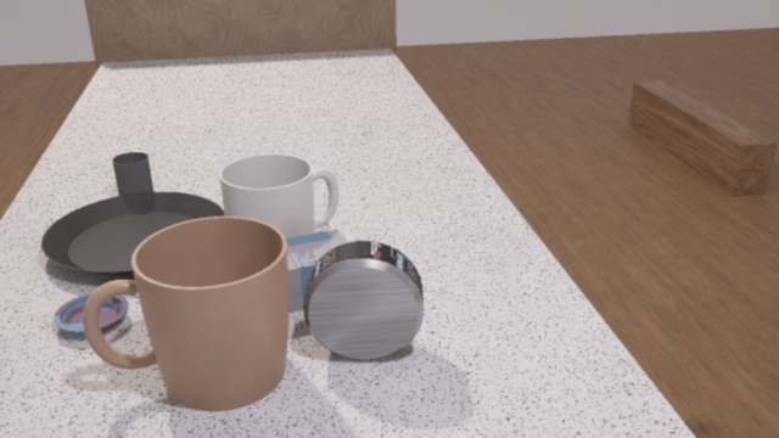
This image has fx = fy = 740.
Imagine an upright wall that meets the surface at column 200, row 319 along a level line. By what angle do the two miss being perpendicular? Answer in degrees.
89°

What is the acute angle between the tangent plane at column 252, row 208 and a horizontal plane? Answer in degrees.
89°

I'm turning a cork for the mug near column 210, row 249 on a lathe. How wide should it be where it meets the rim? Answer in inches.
3.7 inches

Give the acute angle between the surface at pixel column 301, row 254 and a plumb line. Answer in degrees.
90°

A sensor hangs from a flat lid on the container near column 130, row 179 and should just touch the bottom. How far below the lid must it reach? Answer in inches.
1.7 inches

